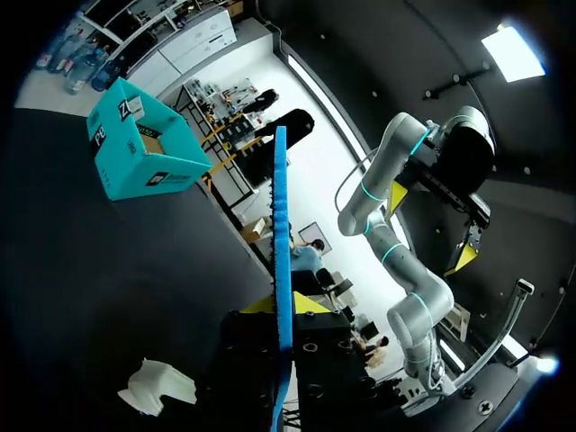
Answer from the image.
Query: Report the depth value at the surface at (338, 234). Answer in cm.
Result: 336.9 cm
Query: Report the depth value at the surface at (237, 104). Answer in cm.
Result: 289.4 cm
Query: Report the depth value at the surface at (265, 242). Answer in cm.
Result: 328.4 cm
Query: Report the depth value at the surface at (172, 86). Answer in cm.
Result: 216.2 cm
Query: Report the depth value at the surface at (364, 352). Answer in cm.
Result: 303.6 cm
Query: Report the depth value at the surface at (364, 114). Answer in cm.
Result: 262.5 cm
